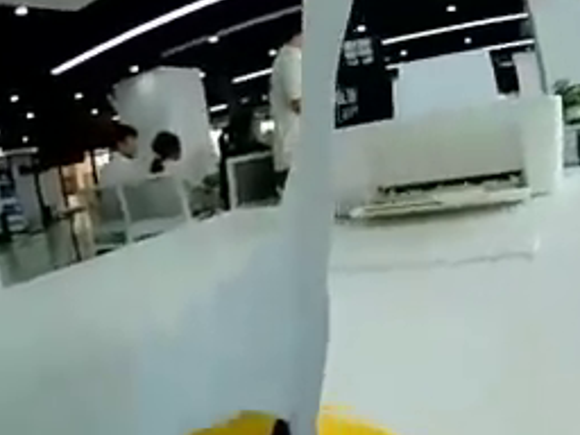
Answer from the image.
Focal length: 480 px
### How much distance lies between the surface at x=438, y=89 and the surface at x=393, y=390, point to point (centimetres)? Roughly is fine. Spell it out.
Eighty-five centimetres

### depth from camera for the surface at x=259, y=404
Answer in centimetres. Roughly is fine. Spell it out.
Twenty-four centimetres

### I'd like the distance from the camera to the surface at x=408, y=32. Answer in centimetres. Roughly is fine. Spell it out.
Five hundred fifty-four centimetres

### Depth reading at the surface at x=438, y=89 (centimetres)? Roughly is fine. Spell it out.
Ninety-five centimetres

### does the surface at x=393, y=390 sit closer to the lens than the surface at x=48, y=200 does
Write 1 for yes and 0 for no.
1

